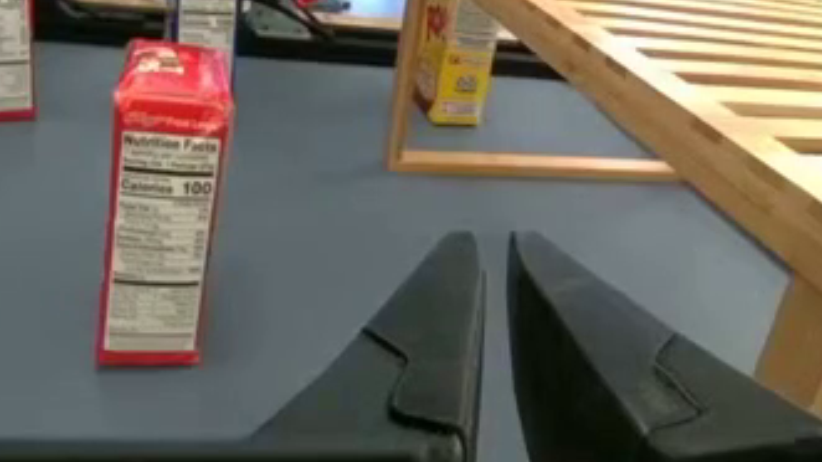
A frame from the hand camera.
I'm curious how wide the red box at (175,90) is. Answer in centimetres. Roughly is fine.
4

